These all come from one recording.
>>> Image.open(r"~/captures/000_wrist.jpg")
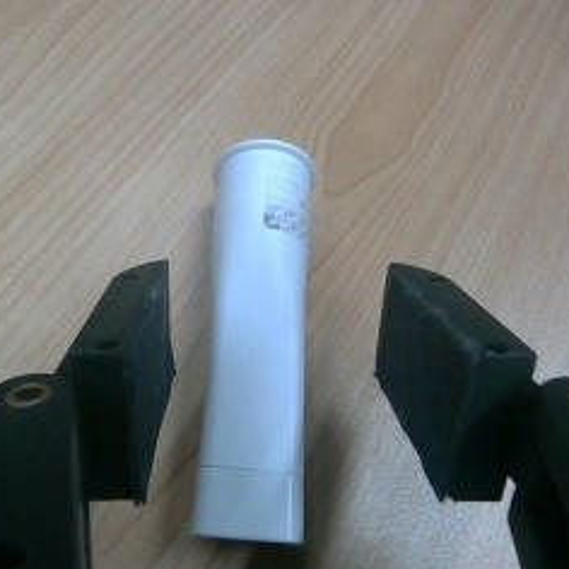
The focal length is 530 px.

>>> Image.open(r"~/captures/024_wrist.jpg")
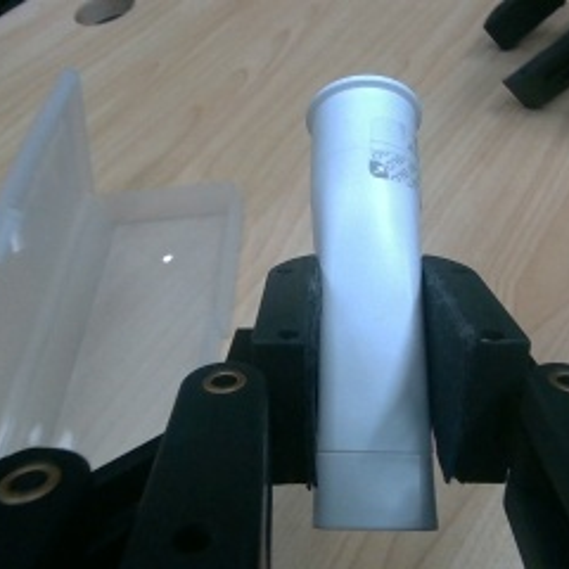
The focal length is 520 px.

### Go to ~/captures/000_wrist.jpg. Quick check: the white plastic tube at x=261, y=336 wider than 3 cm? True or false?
False

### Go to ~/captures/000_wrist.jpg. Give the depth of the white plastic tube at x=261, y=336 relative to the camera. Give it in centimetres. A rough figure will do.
11

